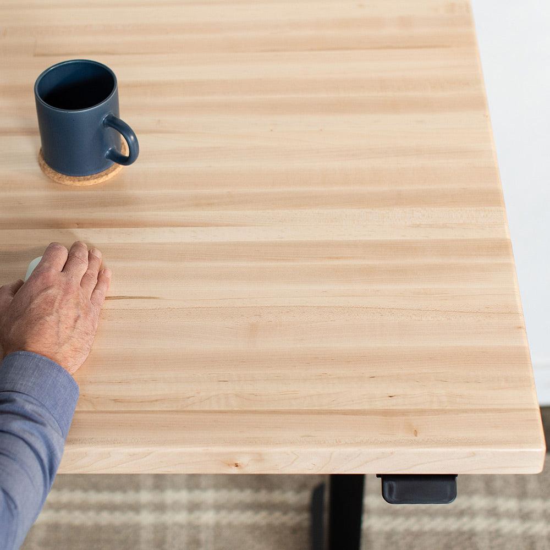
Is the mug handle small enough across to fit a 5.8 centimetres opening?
yes
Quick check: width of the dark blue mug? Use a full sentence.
The breadth of the dark blue mug is about 8.4 centimetres.
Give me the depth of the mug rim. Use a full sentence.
From the look of it, the mug rim is 115.9 centimetres from the camera.
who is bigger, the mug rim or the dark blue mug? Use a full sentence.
For the mug rim versus the dark blue mug, the larger object is the dark blue mug.
